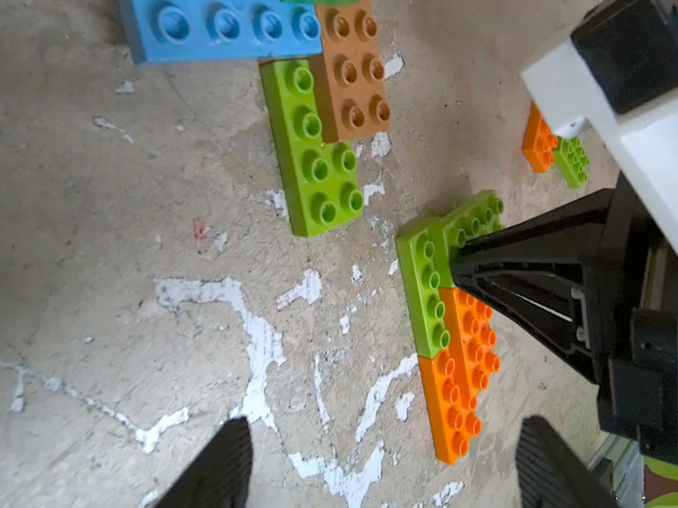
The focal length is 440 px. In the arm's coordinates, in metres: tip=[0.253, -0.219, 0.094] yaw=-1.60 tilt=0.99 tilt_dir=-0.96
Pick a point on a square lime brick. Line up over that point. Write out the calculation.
Square lime brick: pixel (319, 167)
Spot straight below the gripper: (198, 363)
Offset right in the picture ≈ 0.040 m
Offset up in the picture ≈ 0.063 m
Picture right, in the arm's axes = (cos(yaw), sin(yaw)) = (cos(-1.60), sin(-1.60)) = (-0.029, -1.000)
Picture up, in the arm's axes = (-sin(yaw), cos(yaw)) = (1.000, -0.029)
Move = offset right * picture right + offset up * picture up = 0.040 * (-0.029, -1.000) + 0.063 * (1.000, -0.029) = (0.062, -0.042) m
Target = tip + move = (0.253, -0.219) + (0.062, -0.042) = (0.315, -0.261) m
Distance to move = sqrt(0.062^2 + (-0.042)^2) = 0.075 m
Lined up before moving (within 0.02 m)? 0.075 >= 0.02, so no
